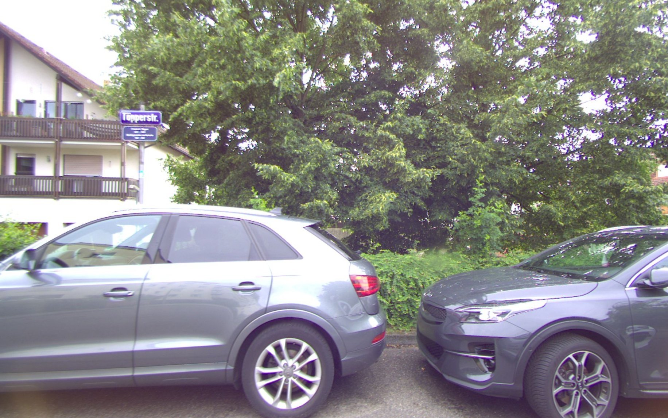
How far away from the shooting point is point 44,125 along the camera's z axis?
18066mm

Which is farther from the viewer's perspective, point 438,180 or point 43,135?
point 43,135

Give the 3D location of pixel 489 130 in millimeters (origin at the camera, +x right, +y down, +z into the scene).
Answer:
(2754, -1326, 6306)

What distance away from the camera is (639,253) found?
9.17 feet

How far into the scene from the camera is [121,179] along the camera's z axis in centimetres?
1824

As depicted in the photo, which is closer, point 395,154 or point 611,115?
point 395,154

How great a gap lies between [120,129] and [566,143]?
9389mm

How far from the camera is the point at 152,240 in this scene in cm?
286

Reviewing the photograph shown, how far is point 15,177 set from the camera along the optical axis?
17949 mm

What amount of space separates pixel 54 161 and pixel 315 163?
18.3m

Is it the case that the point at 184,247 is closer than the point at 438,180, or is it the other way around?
the point at 184,247

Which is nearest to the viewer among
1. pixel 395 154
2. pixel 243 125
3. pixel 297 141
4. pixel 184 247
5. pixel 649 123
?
pixel 184 247

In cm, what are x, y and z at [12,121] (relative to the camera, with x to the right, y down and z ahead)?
(-1698, -446, 1933)

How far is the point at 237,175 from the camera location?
8488 mm

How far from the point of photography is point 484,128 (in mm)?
7362

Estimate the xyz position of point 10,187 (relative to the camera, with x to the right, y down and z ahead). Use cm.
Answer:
(-1595, -100, 1804)

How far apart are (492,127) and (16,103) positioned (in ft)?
79.1

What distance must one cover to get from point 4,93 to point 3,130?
267 centimetres

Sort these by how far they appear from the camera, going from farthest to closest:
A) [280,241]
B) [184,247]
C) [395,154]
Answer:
[395,154] → [184,247] → [280,241]

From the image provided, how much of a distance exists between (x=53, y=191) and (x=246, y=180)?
49.9ft

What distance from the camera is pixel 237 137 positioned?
8940 millimetres

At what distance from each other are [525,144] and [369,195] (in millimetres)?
3722

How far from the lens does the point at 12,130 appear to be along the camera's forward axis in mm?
19383
